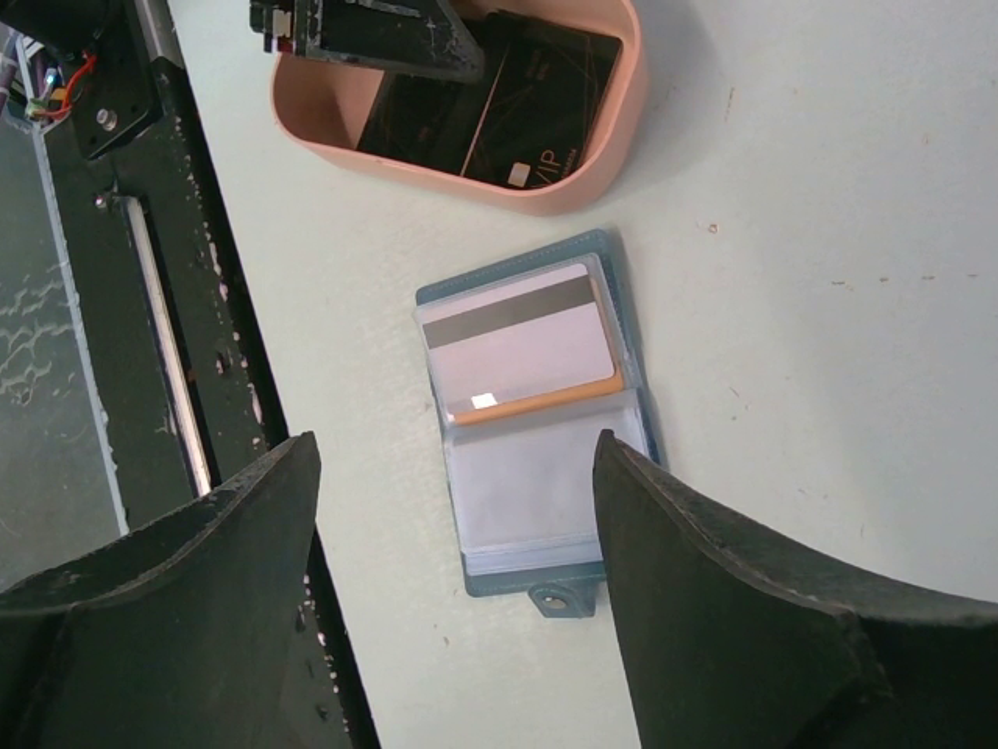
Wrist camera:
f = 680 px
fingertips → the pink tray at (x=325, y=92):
0.302 meters
